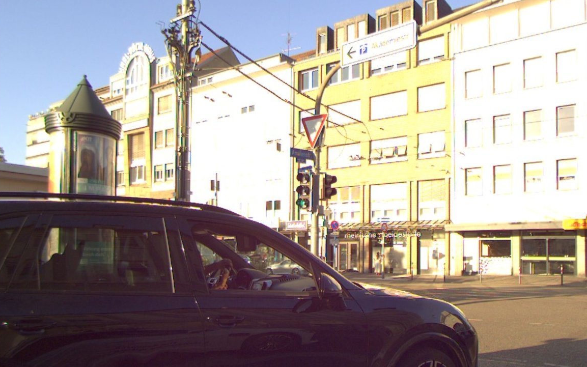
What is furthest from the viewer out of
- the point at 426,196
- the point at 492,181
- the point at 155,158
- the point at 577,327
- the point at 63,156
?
the point at 155,158

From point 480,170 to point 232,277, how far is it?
101ft

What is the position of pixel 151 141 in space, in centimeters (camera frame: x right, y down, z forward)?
(-1441, -401, 5202)

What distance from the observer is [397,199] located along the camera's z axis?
1396 inches

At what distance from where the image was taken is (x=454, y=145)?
33172mm

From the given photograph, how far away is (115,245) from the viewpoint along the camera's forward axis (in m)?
2.76

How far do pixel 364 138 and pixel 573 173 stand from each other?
14221 mm

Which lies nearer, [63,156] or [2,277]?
[2,277]

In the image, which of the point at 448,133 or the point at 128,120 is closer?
the point at 448,133

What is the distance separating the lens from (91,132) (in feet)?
39.2

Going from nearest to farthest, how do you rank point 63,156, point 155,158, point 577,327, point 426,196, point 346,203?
point 577,327 → point 63,156 → point 426,196 → point 346,203 → point 155,158

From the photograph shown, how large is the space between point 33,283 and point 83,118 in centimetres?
996

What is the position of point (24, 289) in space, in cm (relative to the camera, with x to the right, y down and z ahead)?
(-141, 53, 262)

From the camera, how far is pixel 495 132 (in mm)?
37287

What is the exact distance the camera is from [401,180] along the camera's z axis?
35451 mm

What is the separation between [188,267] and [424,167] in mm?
32405

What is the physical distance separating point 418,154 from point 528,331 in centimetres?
2720

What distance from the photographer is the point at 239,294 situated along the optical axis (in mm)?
3112

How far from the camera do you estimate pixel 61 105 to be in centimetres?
1191

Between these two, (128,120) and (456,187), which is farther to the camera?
(128,120)

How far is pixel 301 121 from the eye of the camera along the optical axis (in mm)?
11713

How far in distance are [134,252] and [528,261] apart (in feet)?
105

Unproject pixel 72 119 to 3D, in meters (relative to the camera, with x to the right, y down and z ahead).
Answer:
(-5.00, -1.37, 11.69)
